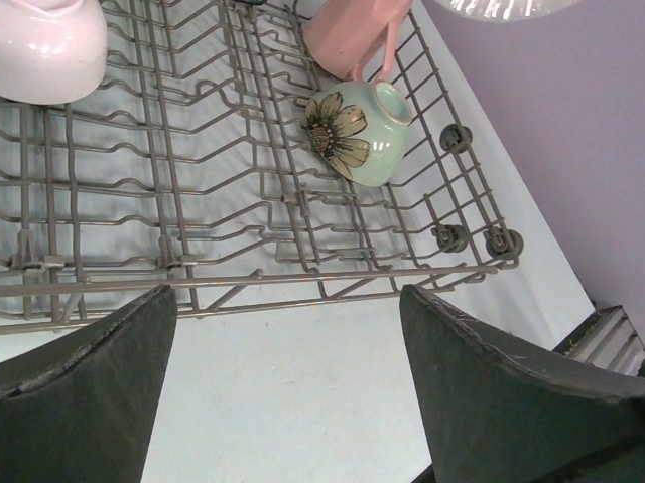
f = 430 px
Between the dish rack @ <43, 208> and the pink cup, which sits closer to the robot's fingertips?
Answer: dish rack
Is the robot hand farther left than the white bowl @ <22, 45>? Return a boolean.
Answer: false
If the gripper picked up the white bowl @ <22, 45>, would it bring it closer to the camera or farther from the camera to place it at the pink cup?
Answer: farther
